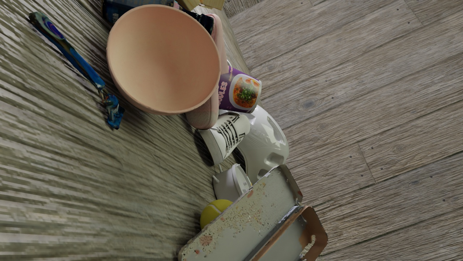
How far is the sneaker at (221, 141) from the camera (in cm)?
75.2
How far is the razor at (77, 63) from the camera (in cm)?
35.5
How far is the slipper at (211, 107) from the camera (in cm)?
64.4
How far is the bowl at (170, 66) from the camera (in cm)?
45.4
